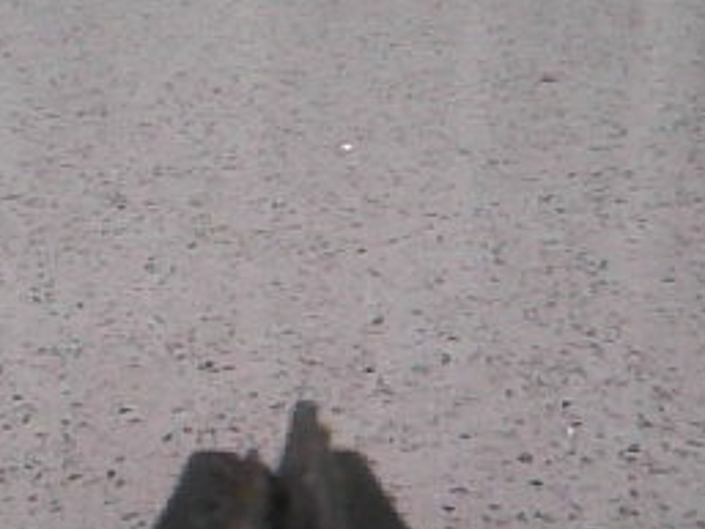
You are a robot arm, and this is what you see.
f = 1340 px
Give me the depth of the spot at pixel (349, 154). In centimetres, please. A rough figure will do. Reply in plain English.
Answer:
The depth is 37 cm.
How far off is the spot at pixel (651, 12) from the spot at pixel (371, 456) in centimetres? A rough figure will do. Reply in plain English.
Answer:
Best guess: 29 cm.
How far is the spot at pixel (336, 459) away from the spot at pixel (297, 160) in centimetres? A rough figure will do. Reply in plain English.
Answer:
roughly 25 cm
